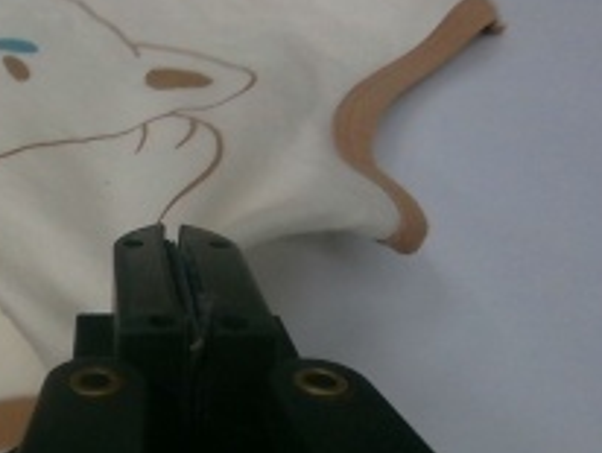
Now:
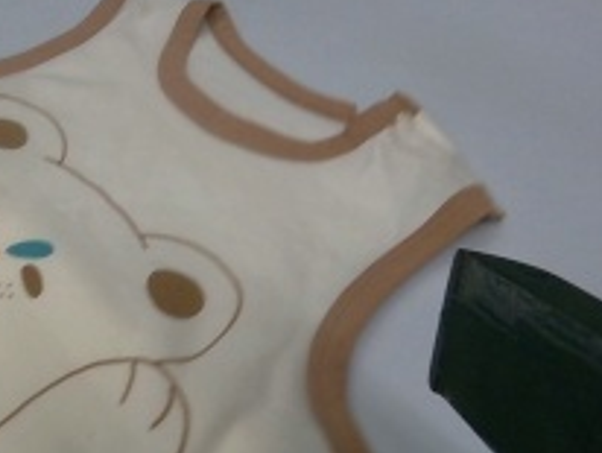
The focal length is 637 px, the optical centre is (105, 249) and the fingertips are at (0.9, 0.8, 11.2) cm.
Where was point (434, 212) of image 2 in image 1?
[439, 20]
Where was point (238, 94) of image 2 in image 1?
out of view
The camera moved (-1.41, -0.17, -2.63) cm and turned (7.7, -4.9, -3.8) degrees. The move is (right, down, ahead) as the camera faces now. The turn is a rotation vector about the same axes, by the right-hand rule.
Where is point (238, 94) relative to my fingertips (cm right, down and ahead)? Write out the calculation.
Same point in image 1: out of view, so can't triangulate
Estimated depth ≈ 28.7 cm
Right of the camera = (x − centre x) × depth ÷ focal length = (238 − 105) × 28.7 ÷ 637 = 6.0 cm
Down from the camera = (y − centre y) × depth ÷ focal length = (94 − 249) × 28.7 ÷ 637 = -7.0 cm
Offset = (right, down, depth) − fingertips = (6.0, -7.0, 28.7) − (0.9, 0.8, 11.2) = (5.1, -7.8, 17.5) cm
Between the fingers? no
